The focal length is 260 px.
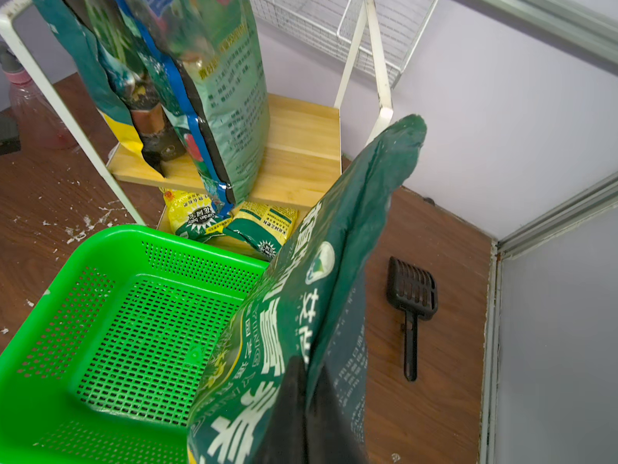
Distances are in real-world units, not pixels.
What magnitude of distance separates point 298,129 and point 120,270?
1.160ft

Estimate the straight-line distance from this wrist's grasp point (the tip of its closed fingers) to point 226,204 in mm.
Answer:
243

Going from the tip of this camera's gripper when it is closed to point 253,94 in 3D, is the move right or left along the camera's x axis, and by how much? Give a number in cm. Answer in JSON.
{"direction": "left", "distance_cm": 5.4}

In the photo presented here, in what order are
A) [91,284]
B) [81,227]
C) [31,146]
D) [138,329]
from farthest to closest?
[31,146] > [81,227] > [138,329] > [91,284]

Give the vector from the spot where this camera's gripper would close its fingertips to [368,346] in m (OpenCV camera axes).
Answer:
(0.112, 0.148, 0.392)

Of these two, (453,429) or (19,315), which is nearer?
(19,315)

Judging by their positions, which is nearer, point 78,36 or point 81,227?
point 78,36

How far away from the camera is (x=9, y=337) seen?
366 millimetres

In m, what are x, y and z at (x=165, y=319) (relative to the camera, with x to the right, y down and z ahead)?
(-0.234, 0.132, 0.418)

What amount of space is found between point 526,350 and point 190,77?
666 mm

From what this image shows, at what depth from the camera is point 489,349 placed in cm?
55.0

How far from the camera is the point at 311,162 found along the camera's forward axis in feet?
1.224

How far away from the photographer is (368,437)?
0.425 m

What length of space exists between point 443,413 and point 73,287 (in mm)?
612

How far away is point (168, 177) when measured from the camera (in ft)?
1.025

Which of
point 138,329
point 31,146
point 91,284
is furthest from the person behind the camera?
point 31,146

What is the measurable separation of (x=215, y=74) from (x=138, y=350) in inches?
15.34

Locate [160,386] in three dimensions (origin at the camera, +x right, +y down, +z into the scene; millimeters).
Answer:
(-217, 210, 379)

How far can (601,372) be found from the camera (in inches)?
15.28

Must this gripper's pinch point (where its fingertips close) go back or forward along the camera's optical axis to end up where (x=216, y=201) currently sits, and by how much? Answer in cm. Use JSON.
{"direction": "forward", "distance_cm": 21.1}

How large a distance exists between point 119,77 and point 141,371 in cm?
37.3

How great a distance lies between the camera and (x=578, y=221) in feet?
1.720

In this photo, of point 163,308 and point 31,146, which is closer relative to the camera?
point 163,308

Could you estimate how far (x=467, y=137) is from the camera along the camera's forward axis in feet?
1.788

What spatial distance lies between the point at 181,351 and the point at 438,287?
52.2 centimetres

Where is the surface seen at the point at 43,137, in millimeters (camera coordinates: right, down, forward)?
(-513, -171, 482)

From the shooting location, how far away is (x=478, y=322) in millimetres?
572
